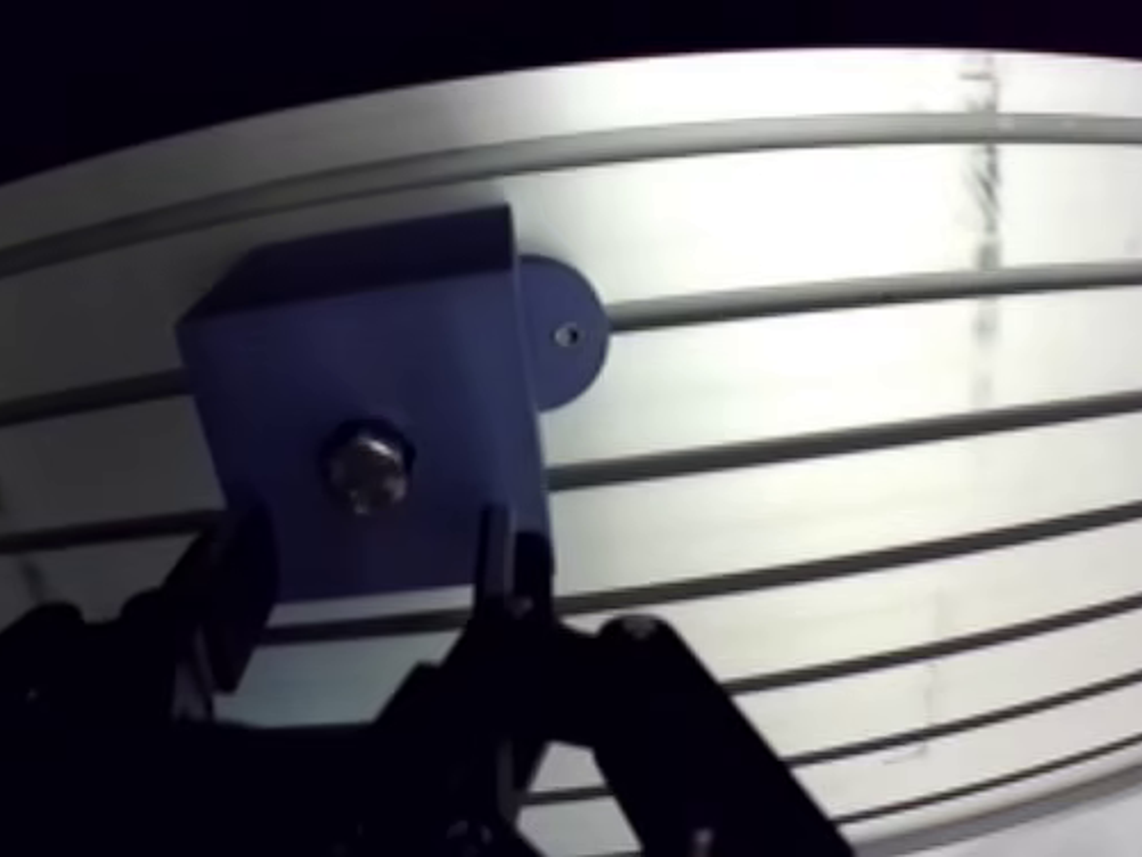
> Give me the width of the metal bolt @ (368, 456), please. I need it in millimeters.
18mm
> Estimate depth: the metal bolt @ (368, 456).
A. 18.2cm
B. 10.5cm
A. 18.2cm
